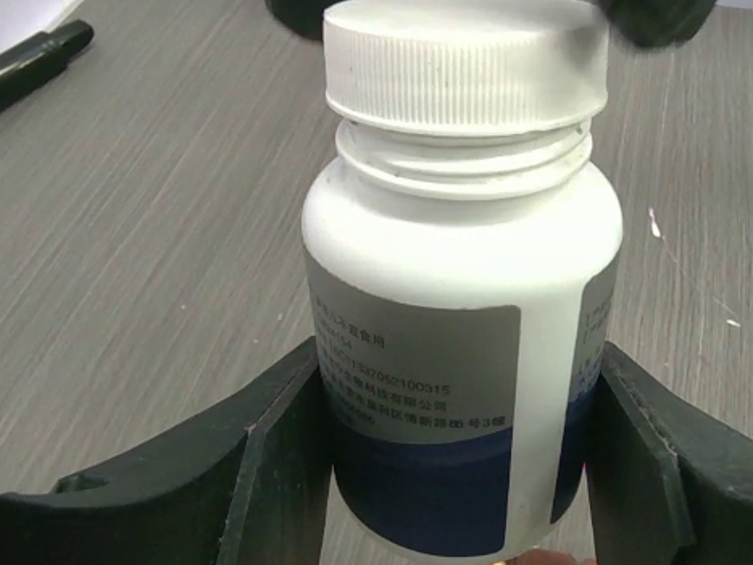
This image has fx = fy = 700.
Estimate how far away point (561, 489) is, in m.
0.12
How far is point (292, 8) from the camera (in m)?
0.12
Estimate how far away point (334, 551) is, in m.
0.35
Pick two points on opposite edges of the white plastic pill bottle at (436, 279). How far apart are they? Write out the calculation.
Physical span ≈ 4.5 cm
Opposite edges: (308, 279), (613, 279)
Span in pixels = 613 - 308 = 305 px
